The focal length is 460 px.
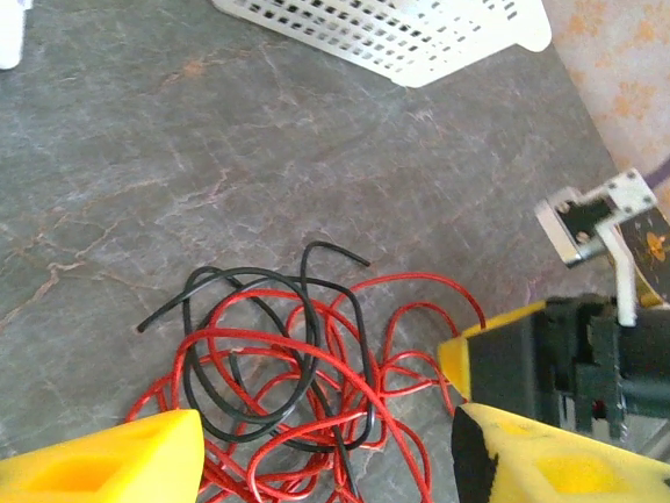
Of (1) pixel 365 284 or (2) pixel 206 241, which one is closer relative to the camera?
(2) pixel 206 241

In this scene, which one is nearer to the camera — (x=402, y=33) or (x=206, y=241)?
(x=206, y=241)

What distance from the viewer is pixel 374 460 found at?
25.1 cm

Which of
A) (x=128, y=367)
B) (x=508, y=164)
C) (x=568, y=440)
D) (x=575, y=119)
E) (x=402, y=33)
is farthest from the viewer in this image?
(x=575, y=119)

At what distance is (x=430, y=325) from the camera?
0.31 metres

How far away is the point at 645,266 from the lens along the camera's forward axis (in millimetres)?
492

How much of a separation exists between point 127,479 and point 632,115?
759mm

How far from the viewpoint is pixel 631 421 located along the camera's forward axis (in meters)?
0.41

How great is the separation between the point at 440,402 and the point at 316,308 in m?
0.11

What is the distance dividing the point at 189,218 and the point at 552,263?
339 millimetres

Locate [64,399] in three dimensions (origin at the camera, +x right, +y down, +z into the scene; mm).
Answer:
(-111, 61, 181)

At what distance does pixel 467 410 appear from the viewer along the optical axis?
8.5 cm

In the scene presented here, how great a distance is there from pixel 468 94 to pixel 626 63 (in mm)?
337

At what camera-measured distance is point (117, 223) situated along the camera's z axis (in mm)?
220

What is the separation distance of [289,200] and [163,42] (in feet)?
0.40

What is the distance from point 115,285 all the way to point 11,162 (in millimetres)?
73

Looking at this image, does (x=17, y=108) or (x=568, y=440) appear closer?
(x=568, y=440)

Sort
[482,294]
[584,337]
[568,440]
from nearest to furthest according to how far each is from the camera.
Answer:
[568,440]
[584,337]
[482,294]

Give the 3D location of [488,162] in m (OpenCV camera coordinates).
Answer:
(0.143, -0.084, 0.434)

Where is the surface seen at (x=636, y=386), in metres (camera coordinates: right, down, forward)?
(0.143, 0.064, 0.217)

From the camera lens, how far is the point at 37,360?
18.1 centimetres

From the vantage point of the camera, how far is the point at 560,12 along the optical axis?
2.295ft

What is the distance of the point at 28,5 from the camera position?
7.42 inches
